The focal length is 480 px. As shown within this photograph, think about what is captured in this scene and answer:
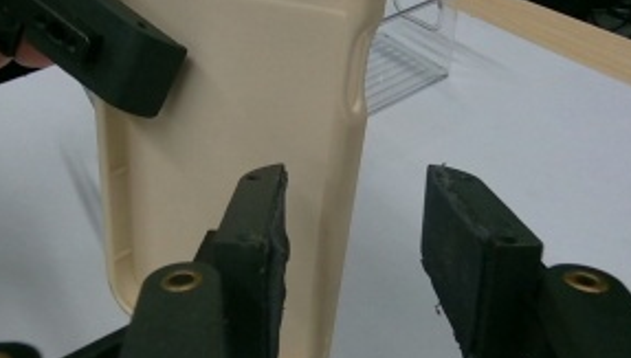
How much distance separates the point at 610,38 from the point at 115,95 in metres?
0.462

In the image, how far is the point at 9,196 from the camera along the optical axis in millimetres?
327

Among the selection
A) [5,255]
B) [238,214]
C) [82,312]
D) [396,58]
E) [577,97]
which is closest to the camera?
[238,214]

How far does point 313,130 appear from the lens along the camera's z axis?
115 millimetres

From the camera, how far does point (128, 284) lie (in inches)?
6.83

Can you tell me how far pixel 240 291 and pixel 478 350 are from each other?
3.9 cm

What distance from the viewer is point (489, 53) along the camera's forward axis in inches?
15.72

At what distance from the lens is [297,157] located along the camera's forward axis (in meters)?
0.120

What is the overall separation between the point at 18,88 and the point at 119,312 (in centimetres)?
27.8

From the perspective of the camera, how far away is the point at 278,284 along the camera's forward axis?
0.259ft

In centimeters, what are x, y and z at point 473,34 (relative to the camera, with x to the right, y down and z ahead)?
(14.1, -12.9, 42.4)

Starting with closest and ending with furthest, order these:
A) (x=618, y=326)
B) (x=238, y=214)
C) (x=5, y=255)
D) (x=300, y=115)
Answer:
(x=618, y=326), (x=238, y=214), (x=300, y=115), (x=5, y=255)

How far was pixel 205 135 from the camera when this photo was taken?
0.442 feet

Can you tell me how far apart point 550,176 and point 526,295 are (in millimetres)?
253

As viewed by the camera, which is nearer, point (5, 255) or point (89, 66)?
point (89, 66)

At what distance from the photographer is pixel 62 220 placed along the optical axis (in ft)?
1.010

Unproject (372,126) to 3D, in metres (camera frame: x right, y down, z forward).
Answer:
(0.041, -0.038, 0.346)

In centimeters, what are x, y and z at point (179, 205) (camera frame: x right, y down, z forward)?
(-4.3, 0.8, 15.1)

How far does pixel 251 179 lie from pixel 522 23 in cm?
45.9

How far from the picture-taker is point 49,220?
309 millimetres

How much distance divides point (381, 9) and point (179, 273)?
0.219 feet

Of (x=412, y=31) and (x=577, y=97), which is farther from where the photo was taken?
(x=412, y=31)
